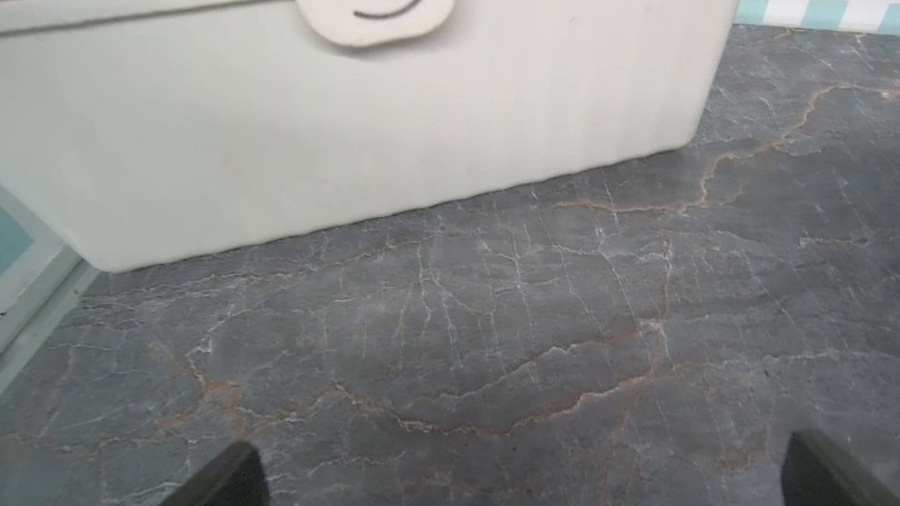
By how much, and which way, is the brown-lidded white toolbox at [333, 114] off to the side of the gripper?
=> Left by 74 mm.
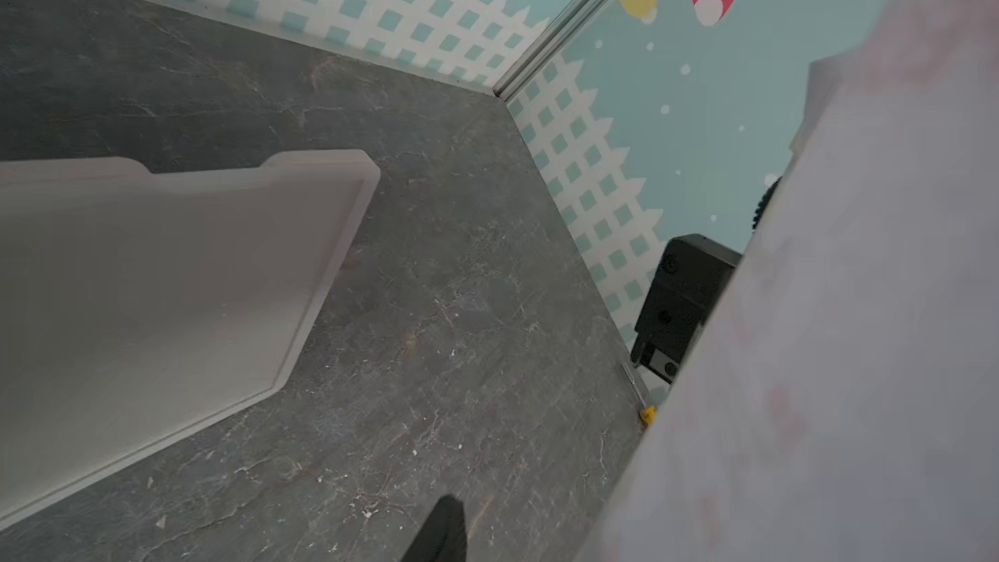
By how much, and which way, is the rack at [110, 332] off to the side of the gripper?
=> Left by 197 mm.
